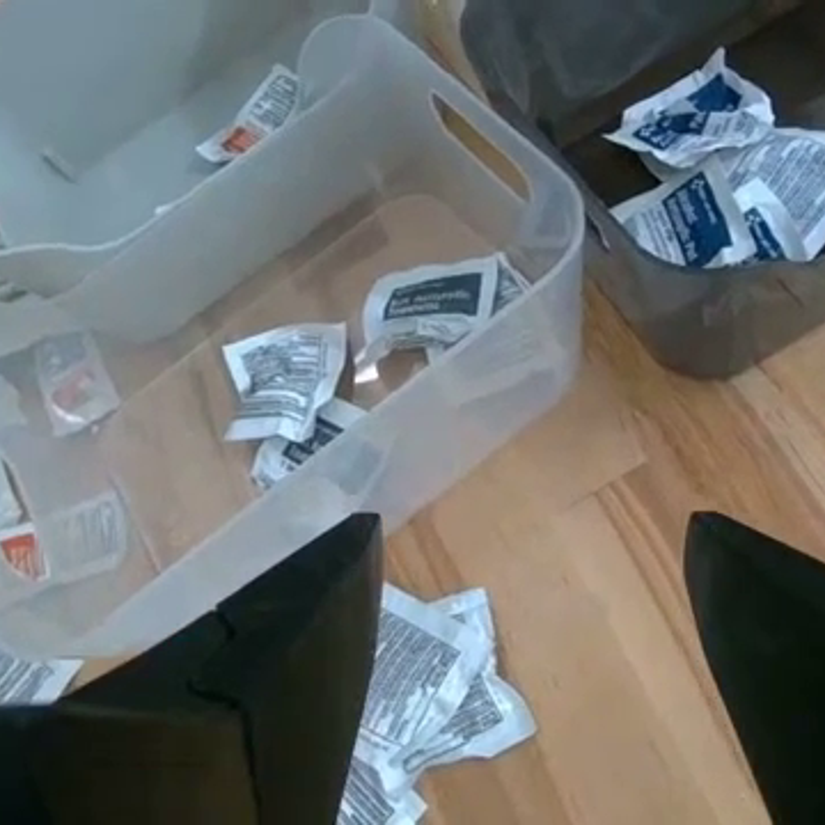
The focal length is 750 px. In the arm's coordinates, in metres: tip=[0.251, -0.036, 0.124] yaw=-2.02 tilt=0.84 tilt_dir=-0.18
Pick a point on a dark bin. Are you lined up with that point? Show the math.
Dark bin: pixel (727, 319)
Where the gripper would land if it went straight down: (637, 656)
Gap right in the picture ≈ 0.038 m
Gap up in the picture ≈ 0.087 m
Picture right, in the arm's axes = (cos(yaw), sin(yaw)) = (cos(-2.02), sin(-2.02)) = (-0.434, -0.901)
Picture up, in the arm's axes = (-sin(yaw), cos(yaw)) = (0.901, -0.434)
Move = gap right · picture right + gap up · picture up = 0.038 · (-0.434, -0.901) + 0.087 · (0.901, -0.434) = (0.062, -0.072) m
Target = tip + move = (0.251, -0.036) + (0.062, -0.072) = (0.313, -0.108) m
Distance to move = √(0.062² + (-0.072)²) = 0.095 m
Lined up (within 0.02 m)? 0.095 ≥ 0.02, so no
